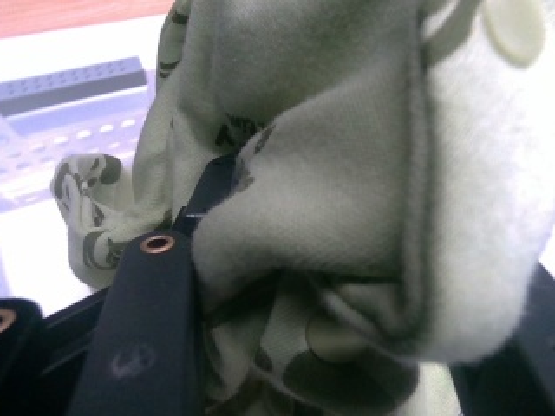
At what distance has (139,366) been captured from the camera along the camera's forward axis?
51mm

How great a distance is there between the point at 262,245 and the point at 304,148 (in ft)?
0.060

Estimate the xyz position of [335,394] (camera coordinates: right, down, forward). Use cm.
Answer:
(1.1, 3.5, 7.1)

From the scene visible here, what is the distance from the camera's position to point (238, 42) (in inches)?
3.16

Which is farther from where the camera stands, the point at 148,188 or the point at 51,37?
the point at 51,37

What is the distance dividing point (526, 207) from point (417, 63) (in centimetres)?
2.4

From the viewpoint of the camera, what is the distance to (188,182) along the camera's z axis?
0.107m

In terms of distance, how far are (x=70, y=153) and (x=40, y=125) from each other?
3.0 cm

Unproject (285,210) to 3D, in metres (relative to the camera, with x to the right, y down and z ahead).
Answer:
(0.001, 0.000, 0.063)

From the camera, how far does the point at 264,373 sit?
75mm

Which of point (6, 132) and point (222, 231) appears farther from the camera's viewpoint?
point (6, 132)

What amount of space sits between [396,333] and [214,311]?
0.121ft

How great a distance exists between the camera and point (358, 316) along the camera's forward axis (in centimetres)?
6.1

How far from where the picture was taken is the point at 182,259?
73 mm

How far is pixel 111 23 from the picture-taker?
31.7 cm

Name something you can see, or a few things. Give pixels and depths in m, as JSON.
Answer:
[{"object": "pale button", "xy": [514, 26], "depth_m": 0.049}]

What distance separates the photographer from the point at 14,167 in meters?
0.243

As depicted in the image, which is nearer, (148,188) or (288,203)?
(288,203)
